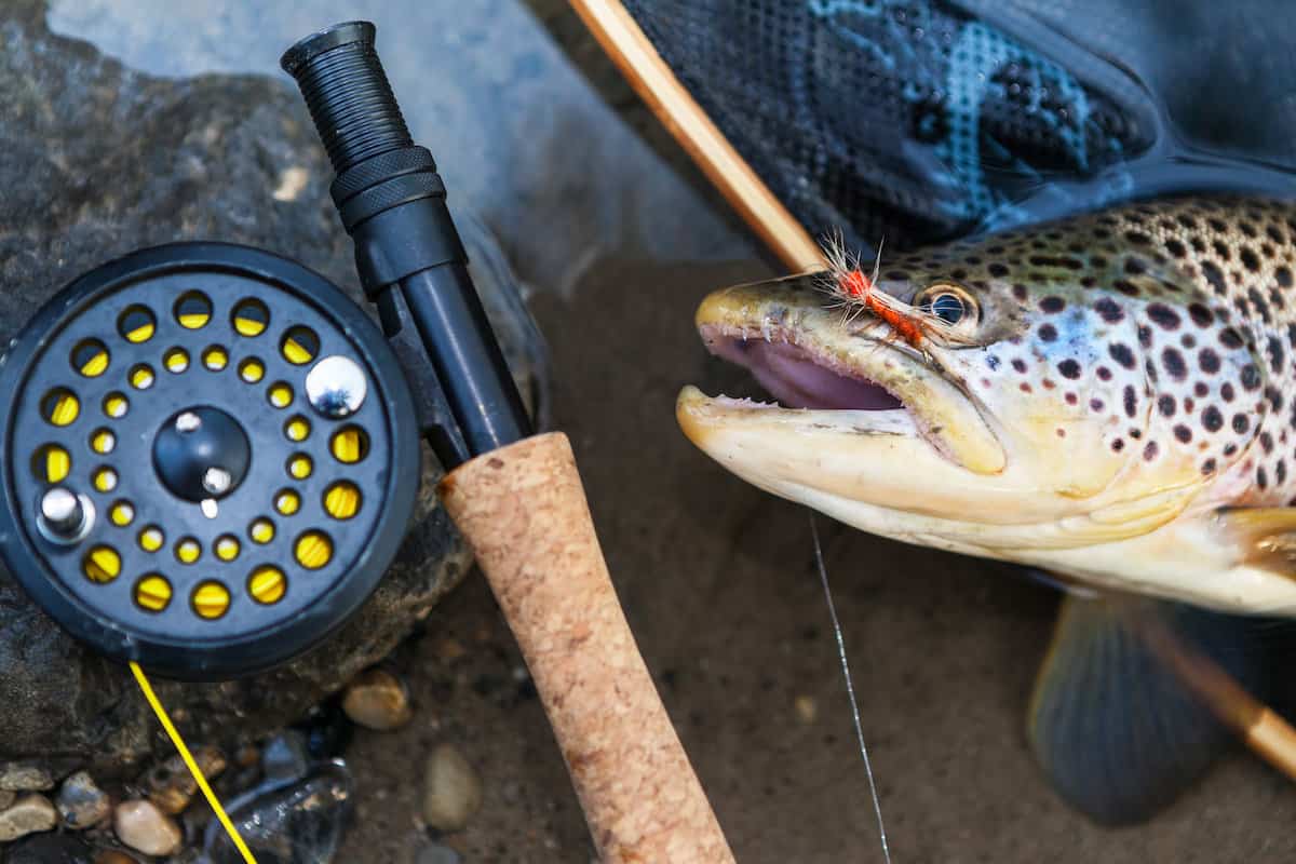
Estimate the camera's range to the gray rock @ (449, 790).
0.415 m
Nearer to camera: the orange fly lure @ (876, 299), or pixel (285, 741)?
the orange fly lure @ (876, 299)
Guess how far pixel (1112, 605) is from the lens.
0.431 m
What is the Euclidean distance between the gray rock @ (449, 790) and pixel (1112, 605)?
0.162 m
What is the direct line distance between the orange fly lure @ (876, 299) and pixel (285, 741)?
0.169 m
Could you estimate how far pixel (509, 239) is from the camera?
0.438 m
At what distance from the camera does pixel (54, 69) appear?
0.405 m
